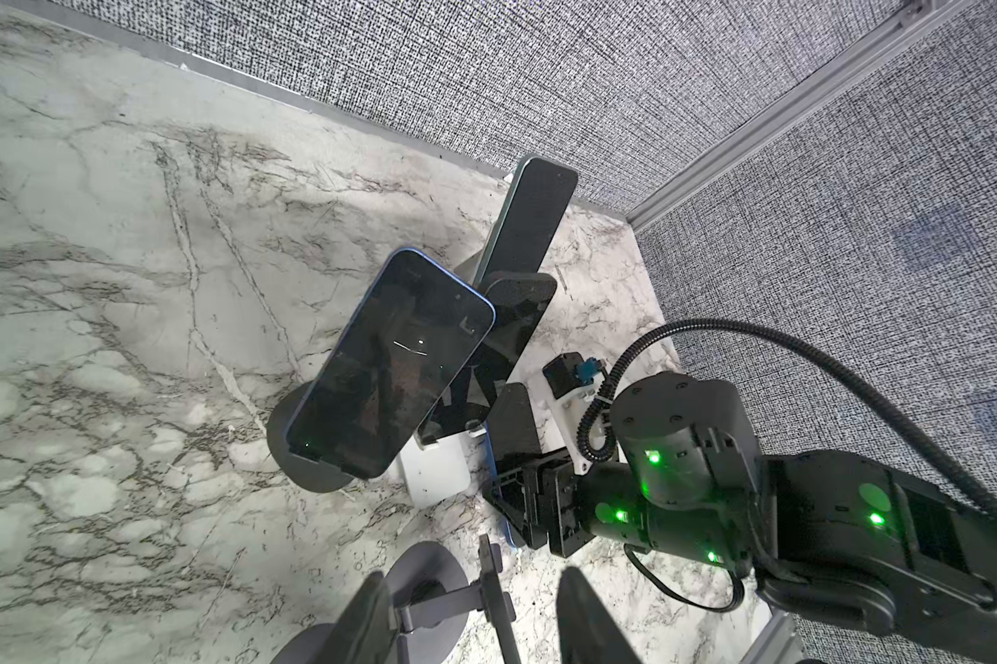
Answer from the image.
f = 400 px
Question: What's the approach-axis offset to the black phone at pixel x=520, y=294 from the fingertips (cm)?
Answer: 19.4 centimeters.

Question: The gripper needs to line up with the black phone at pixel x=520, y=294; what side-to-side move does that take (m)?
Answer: Right: 0.036 meters.

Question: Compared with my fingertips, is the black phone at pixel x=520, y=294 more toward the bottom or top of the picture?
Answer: Top.

